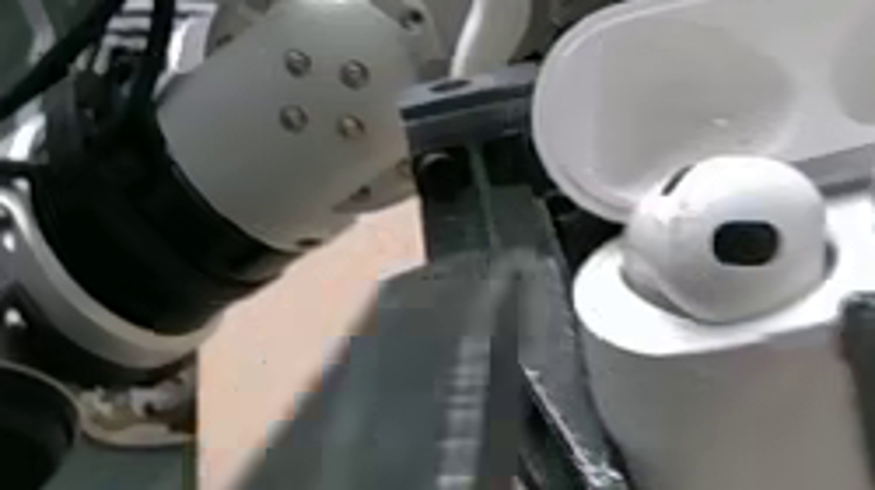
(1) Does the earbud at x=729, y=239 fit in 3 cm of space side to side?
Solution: Yes.
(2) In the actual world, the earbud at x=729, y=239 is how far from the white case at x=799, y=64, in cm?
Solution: 2.1 cm.
